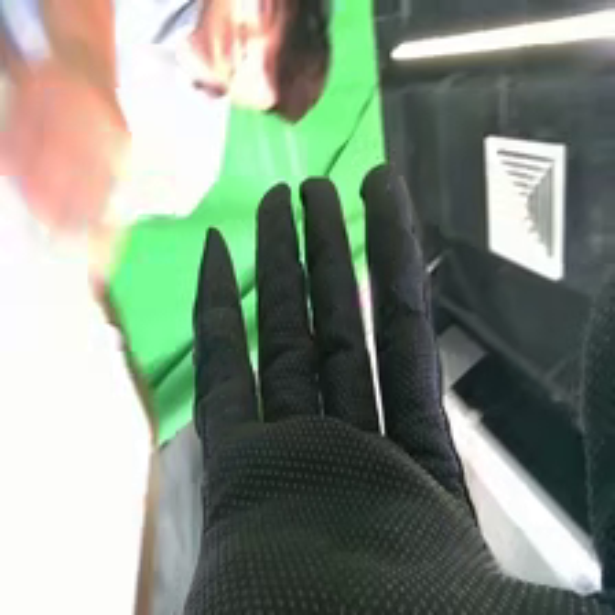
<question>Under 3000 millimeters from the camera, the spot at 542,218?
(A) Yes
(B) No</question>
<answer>(A)</answer>
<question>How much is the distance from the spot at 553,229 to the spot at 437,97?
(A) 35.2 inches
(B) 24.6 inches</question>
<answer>(A)</answer>
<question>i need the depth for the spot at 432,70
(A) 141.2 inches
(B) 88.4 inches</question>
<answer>(B)</answer>
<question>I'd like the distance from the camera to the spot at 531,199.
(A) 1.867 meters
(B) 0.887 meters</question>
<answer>(A)</answer>
